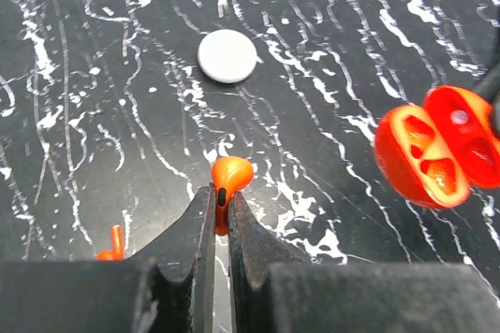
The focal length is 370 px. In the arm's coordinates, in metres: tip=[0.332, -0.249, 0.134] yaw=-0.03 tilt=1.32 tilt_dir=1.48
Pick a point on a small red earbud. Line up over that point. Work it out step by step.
Small red earbud: pixel (233, 173)
Spot straight below the gripper: (221, 200)
Error right in the picture: about 0.001 m
Error up in the picture: about 0.005 m
Picture right, in the arm's axes = (cos(yaw), sin(yaw)) = (cos(-0.03), sin(-0.03)) = (1.000, -0.030)
Picture up, in the arm's axes = (-sin(yaw), cos(yaw)) = (0.030, 1.000)
Move = error right * picture right + error up * picture up = 0.001 * (1.000, -0.030) + 0.005 * (0.030, 1.000) = (0.001, 0.005) m
Goal = tip + move = (0.332, -0.249) + (0.001, 0.005) = (0.333, -0.244) m
Distance to move = sqrt(0.001^2 + 0.005^2) = 0.005 m
Lined up already (within 0.02 m)? 0.005 < 0.02, so yes
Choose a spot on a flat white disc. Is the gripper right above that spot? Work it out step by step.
Flat white disc: pixel (227, 56)
Spot straight below the gripper: (221, 200)
Error right in the picture: about 0.025 m
Error up in the picture: about 0.162 m
Picture right, in the arm's axes = (cos(yaw), sin(yaw)) = (cos(-0.03), sin(-0.03)) = (1.000, -0.030)
Picture up, in the arm's axes = (-sin(yaw), cos(yaw)) = (0.030, 1.000)
Move = error right * picture right + error up * picture up = 0.025 * (1.000, -0.030) + 0.162 * (0.030, 1.000) = (0.030, 0.161) m
Goal = tip + move = (0.332, -0.249) + (0.030, 0.161) = (0.362, -0.088) m
Distance to move = sqrt(0.030^2 + 0.161^2) = 0.164 m
Lined up (within 0.02 m)? 0.164 >= 0.02, so no
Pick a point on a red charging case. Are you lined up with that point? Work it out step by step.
Red charging case: pixel (442, 146)
Spot straight below the gripper: (221, 200)
Error right in the picture: about 0.095 m
Error up in the picture: about 0.026 m
Picture right, in the arm's axes = (cos(yaw), sin(yaw)) = (cos(-0.03), sin(-0.03)) = (1.000, -0.030)
Picture up, in the arm's axes = (-sin(yaw), cos(yaw)) = (0.030, 1.000)
Move = error right * picture right + error up * picture up = 0.095 * (1.000, -0.030) + 0.026 * (0.030, 1.000) = (0.096, 0.023) m
Goal = tip + move = (0.332, -0.249) + (0.096, 0.023) = (0.428, -0.226) m
Distance to move = sqrt(0.096^2 + 0.023^2) = 0.099 m
Lined up (within 0.02 m)? 0.099 >= 0.02, so no
